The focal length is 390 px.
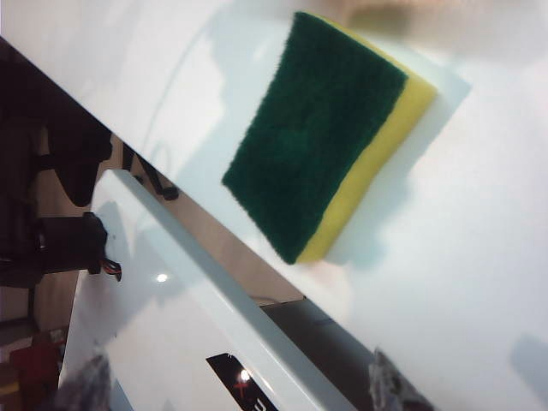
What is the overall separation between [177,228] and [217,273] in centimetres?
7.7

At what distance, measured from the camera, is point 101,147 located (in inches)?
62.34

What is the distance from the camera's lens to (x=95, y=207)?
0.47 meters

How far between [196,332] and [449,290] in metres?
0.21

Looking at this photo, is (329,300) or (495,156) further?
(329,300)

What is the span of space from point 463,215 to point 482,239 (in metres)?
0.01

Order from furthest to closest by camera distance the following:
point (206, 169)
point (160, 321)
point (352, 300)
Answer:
point (160, 321)
point (206, 169)
point (352, 300)

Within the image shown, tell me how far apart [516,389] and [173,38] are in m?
0.32

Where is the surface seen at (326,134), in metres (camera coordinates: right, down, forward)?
(0.021, -0.031, 0.173)

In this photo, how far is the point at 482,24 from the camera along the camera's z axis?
0.489ft

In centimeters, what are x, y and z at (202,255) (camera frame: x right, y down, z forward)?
(-6.6, 4.4, 33.4)

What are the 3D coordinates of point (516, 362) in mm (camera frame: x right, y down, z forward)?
(88, 58, 144)

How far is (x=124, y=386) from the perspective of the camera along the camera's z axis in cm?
41.0

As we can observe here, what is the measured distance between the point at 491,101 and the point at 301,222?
92 mm

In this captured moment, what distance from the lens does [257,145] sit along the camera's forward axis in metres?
0.21

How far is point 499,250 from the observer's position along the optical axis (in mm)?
147

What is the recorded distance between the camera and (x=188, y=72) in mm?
303

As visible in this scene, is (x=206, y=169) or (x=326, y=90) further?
(x=206, y=169)

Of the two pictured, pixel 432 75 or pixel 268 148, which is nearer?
pixel 432 75

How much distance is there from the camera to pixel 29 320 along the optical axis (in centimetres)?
401.6

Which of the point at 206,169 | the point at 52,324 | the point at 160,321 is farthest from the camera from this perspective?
the point at 52,324

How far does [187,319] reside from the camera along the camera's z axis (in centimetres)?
32.0

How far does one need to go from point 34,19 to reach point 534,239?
780 mm
